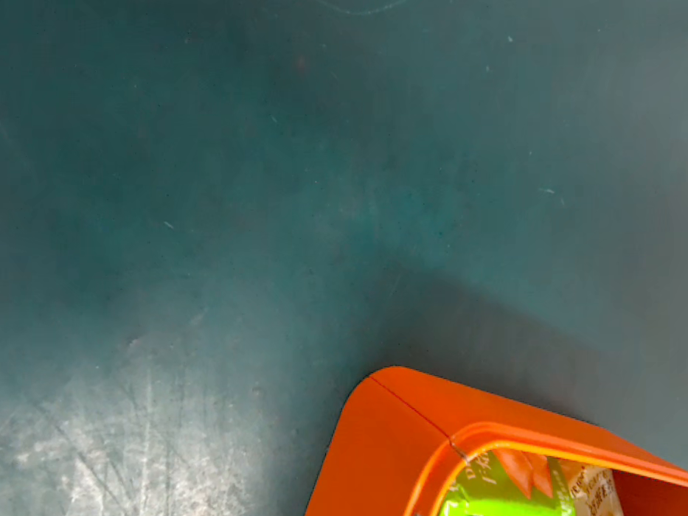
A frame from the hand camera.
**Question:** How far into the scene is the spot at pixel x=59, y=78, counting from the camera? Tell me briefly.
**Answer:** The depth at the spot at pixel x=59, y=78 is 132 mm.

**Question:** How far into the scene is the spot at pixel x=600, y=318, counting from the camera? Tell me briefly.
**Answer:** The depth at the spot at pixel x=600, y=318 is 235 mm.

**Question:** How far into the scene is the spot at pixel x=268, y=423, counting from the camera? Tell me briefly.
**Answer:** The depth at the spot at pixel x=268, y=423 is 168 mm.

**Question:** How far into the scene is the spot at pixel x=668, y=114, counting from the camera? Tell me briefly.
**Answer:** The depth at the spot at pixel x=668, y=114 is 234 mm.

